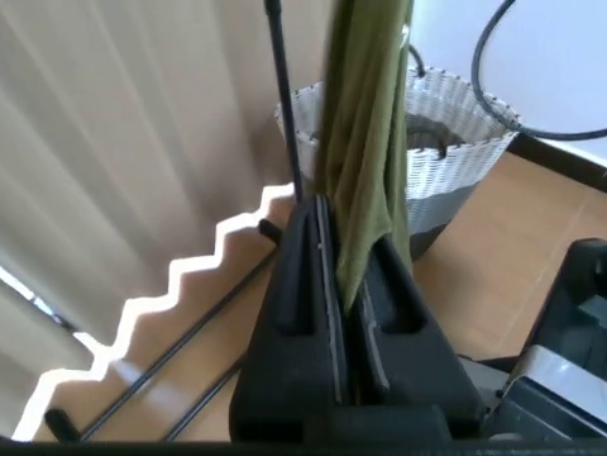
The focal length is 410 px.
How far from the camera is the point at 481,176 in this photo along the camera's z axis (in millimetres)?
947

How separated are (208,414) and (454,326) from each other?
2.124 ft

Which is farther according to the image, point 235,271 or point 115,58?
point 235,271

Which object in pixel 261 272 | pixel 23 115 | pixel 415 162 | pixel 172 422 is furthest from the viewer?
pixel 261 272

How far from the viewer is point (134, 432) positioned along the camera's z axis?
971mm

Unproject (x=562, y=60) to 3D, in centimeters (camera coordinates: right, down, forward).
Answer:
(74.3, -48.2, 118.6)

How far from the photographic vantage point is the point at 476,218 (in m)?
1.245

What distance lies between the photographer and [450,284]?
112.3cm

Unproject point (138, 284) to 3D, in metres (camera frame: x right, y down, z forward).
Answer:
(-0.433, 0.146, 1.080)

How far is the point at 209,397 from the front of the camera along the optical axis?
100.7 centimetres

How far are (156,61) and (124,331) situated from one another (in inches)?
27.75

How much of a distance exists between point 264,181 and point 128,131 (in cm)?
50.0

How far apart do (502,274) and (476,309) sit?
14.2 centimetres

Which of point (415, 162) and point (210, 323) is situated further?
point (210, 323)

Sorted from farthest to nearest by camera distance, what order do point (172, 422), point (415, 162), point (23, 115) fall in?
point (172, 422)
point (415, 162)
point (23, 115)

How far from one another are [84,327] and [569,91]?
1482mm

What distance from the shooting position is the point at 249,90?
1.019m

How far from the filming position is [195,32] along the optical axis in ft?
2.726

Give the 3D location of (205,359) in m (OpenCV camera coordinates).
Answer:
(-0.254, 0.338, 1.069)

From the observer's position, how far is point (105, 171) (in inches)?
33.52

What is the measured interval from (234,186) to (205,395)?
21.86 inches

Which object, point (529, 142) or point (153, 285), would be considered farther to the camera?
point (529, 142)

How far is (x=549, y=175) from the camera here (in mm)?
1344
